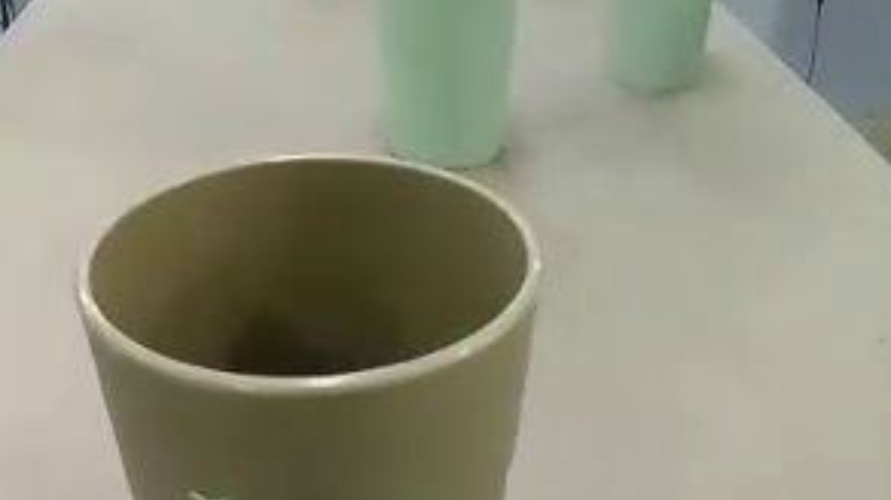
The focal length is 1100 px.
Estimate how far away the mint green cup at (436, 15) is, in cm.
58.7
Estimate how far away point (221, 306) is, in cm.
24.2
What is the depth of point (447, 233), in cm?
23.8
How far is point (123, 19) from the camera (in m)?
0.846
